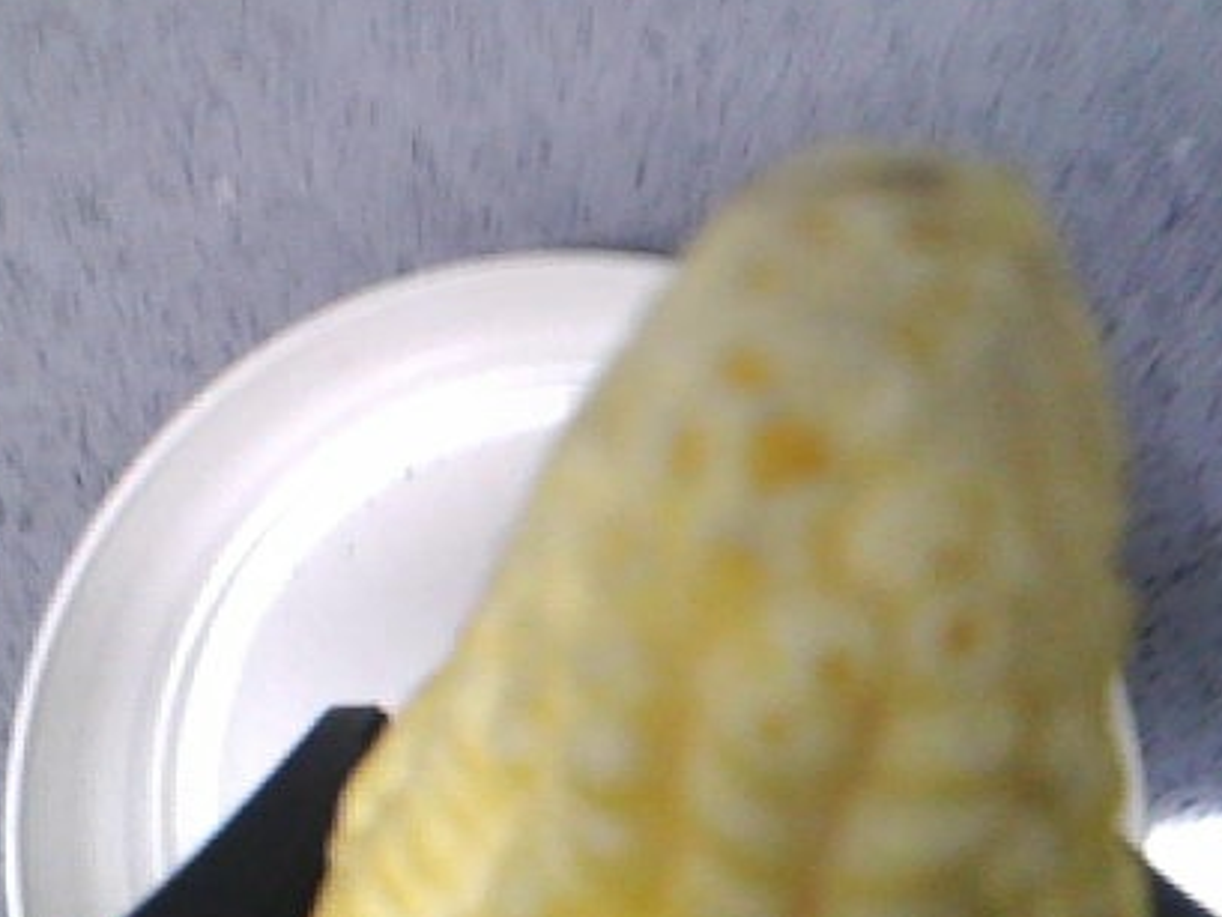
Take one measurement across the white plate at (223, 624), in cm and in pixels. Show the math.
True size ~ 15.2 cm
Edges: (4, 843), (596, 252)
Size in the image = sqrt((596 - 4)**2 + (843 - 252)**2) = 837 px
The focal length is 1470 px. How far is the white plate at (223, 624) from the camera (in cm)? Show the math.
Distance from the camera = focal length * true size / size in the image = 1470 * 15.2 / 837 = 26.7 cm
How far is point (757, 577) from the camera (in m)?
0.07
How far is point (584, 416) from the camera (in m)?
0.08
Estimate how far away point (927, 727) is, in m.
0.07
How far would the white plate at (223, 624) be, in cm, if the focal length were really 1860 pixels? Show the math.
Distance from the camera = focal length * true size / size in the image = 1860 * 15.2 / 837 = 33.8 cm
